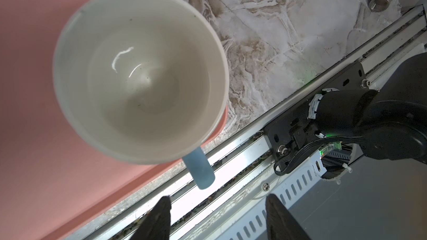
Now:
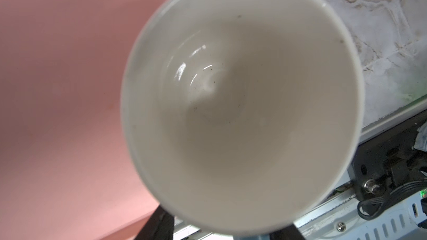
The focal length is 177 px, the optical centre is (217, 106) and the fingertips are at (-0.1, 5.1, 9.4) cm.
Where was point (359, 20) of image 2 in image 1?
[261, 26]
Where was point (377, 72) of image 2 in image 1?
[278, 64]
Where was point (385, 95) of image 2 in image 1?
[286, 81]
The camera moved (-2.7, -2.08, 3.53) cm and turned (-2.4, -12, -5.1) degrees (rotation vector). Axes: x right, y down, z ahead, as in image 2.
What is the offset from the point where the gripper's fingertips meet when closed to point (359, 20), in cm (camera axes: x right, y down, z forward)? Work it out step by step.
Same point in image 1: (261, 26)
Lens distortion: small
With the camera's turn undone = (261, 26) rotated by (2.4, 12, 5.1) degrees = (313, 16)
Shift in x = 313 - 359 = -46 px
Pixels from centre = 313 - 217 = 96 px
Depth = (focal length * move right - pixels from centre * move ahead) / shift = (177 * (-2.7) - 96 * 3.53) / (-46) = (-477.9 - 338.88) / (-46) = -816.78 / (-46) = 17.8 cm
Right of the camera ≈ 14.3 cm
Down from the camera ≈ -8.1 cm
From the fingertips = (right, down, depth) - fingertips = (14.3, -8.1, 17.8) - (-0.1, 5.1, 9.4) = (14.4, -13.2, 8.4) cm
Between the fingers? no
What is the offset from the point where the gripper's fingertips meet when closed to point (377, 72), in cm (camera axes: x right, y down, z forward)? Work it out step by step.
Same point in image 1: (278, 64)
Lens distortion: small
With the camera's turn undone = (278, 64) rotated by (2.4, 12, 5.1) degrees = (329, 59)
Shift in x = 329 - 377 = -48 px
Pixels from centre = 329 - 217 = 112 px
Depth = (focal length * move right - pixels from centre * move ahead) / shift = (177 * (-2.7) - 112 * 3.53) / (-48) = (-477.9 - 395.36) / (-48) = -873.26 / (-48) = 18.2 cm
Right of the camera ≈ 16.5 cm
Down from the camera ≈ -3.3 cm
From the fingertips = (right, down, depth) - fingertips = (16.5, -3.3, 18.2) - (-0.1, 5.1, 9.4) = (16.6, -8.4, 8.8) cm
Between the fingers? no
